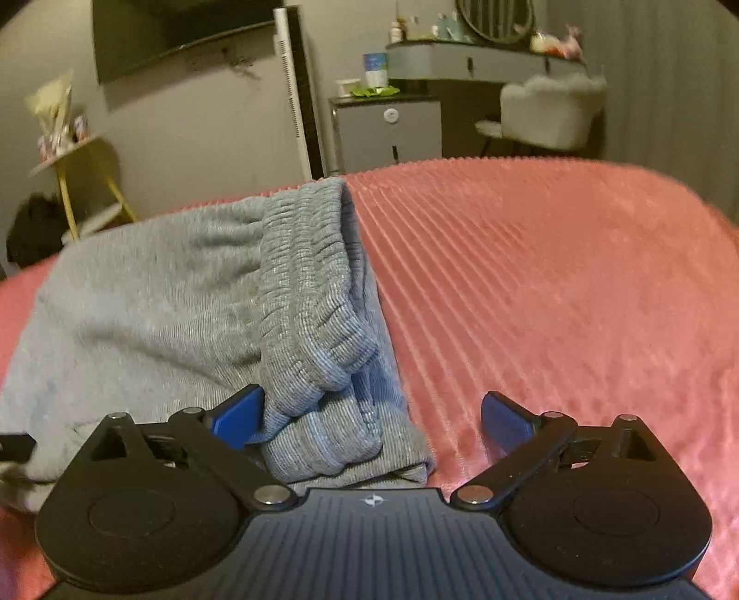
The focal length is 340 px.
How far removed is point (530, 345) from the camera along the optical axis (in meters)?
0.20

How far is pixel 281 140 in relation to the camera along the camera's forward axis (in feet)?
5.48

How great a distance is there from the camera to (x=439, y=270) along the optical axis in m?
0.27

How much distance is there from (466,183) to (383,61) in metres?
1.43

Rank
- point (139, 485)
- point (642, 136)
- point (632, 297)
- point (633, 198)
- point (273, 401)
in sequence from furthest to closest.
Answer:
point (642, 136) > point (633, 198) > point (632, 297) > point (273, 401) > point (139, 485)

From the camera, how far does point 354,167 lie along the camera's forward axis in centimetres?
137.5

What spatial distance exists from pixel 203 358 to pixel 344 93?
1.68m

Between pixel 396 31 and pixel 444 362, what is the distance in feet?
5.80

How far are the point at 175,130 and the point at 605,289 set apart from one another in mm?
2048

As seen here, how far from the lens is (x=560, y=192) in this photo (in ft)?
1.27

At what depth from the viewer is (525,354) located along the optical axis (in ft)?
0.63

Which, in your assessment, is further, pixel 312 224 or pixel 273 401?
pixel 312 224

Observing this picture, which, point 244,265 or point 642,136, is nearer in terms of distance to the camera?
point 244,265

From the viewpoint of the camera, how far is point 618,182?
417 mm

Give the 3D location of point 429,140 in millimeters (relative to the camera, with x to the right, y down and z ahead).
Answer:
(228, -759, 1353)

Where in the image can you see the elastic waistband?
(310, 296)

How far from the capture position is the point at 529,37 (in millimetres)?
1364

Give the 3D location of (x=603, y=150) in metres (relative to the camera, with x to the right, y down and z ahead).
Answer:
(1.140, -0.823, 1.311)
